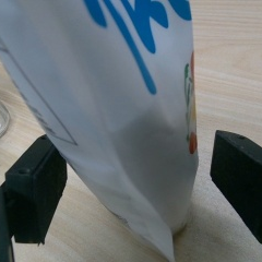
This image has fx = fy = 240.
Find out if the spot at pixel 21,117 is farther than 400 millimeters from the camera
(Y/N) N
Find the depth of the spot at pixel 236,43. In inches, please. The camera is 7.8 inches from the spot at pixel 236,43.
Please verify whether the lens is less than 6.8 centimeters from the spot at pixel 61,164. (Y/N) N
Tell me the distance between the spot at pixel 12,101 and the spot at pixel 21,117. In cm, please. Estimated: 2.9 centimeters.
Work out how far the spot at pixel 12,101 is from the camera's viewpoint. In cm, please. It's roughly 21.5 centimeters from the lens.
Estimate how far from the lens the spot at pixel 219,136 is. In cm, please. The depth is 9.1 centimeters.
